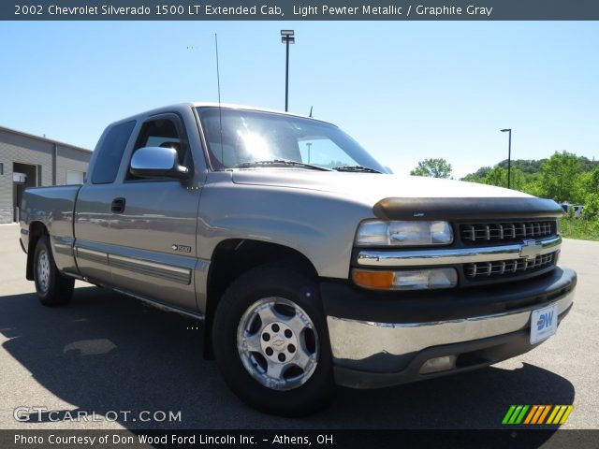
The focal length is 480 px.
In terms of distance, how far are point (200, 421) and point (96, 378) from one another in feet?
3.30

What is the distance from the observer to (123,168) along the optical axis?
404 centimetres

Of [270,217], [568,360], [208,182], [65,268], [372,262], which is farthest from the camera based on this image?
[65,268]

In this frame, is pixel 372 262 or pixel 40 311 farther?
pixel 40 311

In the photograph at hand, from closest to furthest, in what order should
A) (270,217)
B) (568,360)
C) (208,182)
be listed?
1. (270,217)
2. (208,182)
3. (568,360)

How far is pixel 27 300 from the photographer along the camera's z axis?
5660 millimetres

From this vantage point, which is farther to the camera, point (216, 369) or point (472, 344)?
point (216, 369)

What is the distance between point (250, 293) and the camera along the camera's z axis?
8.53ft

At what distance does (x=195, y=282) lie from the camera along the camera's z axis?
3.04 metres

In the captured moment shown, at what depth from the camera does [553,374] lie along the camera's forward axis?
11.0 ft

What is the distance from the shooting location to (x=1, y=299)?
5672 mm

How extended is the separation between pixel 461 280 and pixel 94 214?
3.23m

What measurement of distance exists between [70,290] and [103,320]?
0.88m

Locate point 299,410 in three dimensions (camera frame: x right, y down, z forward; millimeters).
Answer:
(2, 970, 2496)

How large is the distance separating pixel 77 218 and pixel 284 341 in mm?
2901

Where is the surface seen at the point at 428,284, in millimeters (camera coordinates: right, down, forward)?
(595, 279, 2211)

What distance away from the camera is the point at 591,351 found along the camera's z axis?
3.93 meters

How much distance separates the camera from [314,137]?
397cm

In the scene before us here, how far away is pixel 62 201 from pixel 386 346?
3.94m

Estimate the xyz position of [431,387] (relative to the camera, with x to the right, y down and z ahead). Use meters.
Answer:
(0.85, 1.05, 3.06)

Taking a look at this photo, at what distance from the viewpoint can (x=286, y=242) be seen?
8.04 feet

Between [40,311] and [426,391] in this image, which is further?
[40,311]

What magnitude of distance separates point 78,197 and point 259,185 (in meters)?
2.59
